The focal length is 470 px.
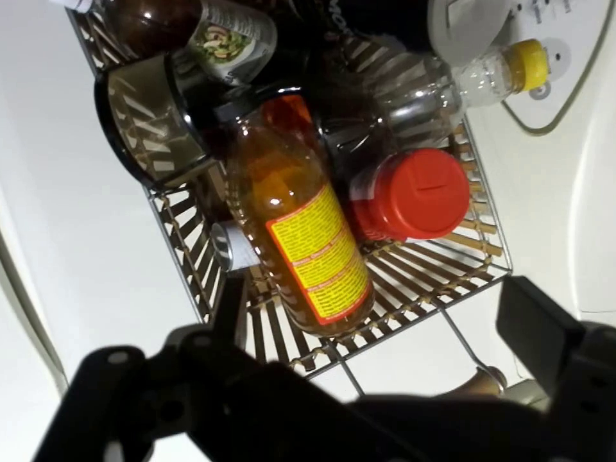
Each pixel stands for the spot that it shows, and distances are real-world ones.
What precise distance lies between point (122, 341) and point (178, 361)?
0.338 metres

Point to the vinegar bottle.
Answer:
[316, 247]

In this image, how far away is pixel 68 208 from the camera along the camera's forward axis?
0.392 m

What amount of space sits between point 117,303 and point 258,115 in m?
0.218

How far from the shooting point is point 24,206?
382 millimetres

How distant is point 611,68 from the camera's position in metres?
0.406

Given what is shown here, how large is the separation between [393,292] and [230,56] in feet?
0.738

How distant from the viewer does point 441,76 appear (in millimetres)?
338

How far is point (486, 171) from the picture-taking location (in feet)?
1.616

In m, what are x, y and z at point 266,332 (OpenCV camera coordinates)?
(-0.037, 0.089, 0.413)

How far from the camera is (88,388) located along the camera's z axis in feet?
0.315

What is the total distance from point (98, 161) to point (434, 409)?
377 millimetres

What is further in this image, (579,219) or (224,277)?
(579,219)

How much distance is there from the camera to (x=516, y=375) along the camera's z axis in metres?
0.556

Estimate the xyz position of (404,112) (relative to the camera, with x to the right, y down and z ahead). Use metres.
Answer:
(0.072, -0.089, 0.358)

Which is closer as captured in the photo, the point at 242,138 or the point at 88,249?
the point at 242,138

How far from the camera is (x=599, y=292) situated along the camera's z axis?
0.503m

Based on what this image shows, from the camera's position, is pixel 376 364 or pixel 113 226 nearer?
pixel 113 226
